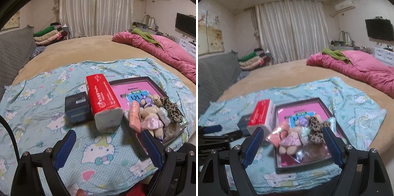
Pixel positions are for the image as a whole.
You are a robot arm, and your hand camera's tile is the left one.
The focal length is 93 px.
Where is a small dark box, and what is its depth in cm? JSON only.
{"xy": [77, 107], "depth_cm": 25.2}
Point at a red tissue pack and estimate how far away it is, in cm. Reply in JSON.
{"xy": [103, 99], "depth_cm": 24.0}
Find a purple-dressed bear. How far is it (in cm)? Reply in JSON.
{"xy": [147, 100], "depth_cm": 30.7}
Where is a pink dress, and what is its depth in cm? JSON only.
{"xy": [151, 123], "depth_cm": 22.1}
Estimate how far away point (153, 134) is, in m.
0.21
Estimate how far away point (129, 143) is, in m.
0.25
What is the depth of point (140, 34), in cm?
81.3
